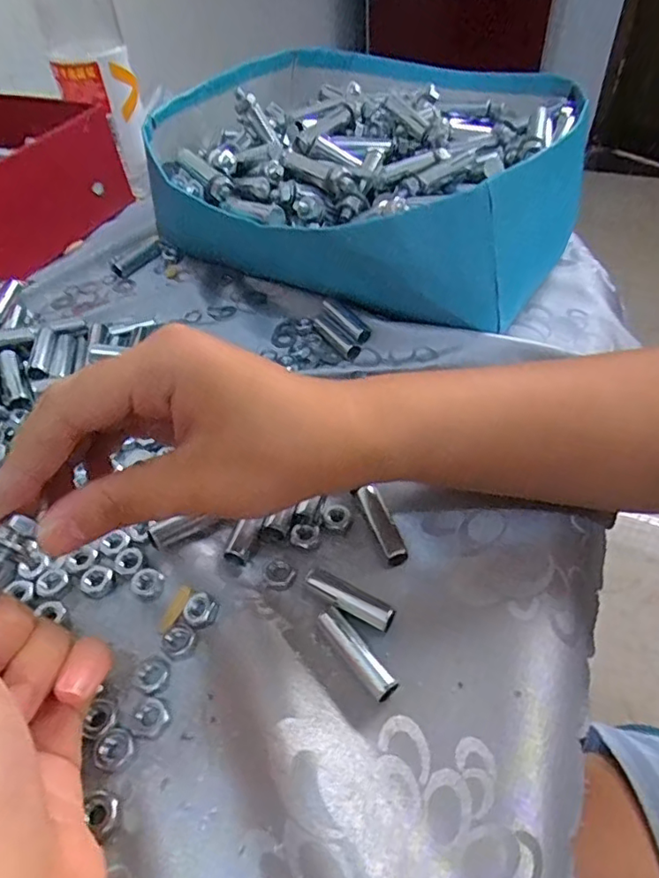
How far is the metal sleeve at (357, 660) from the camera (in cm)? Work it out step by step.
Endpoints: (321, 613), (390, 696)
Real size ~ 4.2 cm
Size in the image = sqrt((390 - 321)**2 + (696 - 613)**2) = 108 px
Focal length ~ 550 px
Depth = focal length * real size / size in the image = 550 * 4.2 / 108 = 21.4 cm
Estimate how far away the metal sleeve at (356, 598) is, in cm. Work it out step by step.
Endpoints: (306, 577), (391, 622)
Real size ~ 4.0 cm
Size in the image = sqrt((391 - 306)**2 + (622 - 577)**2) = 96 px
Depth = focal length * real size / size in the image = 550 * 4.0 / 96 = 22.9 cm
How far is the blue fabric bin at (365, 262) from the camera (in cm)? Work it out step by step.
Endpoints: (146, 160), (578, 210)
Real size ~ 32.1 cm
Size in the image = sqrt((578 - 146)**2 + (210 - 160)**2) = 435 px
Depth = focal length * real size / size in the image = 550 * 32.1 / 435 = 40.6 cm
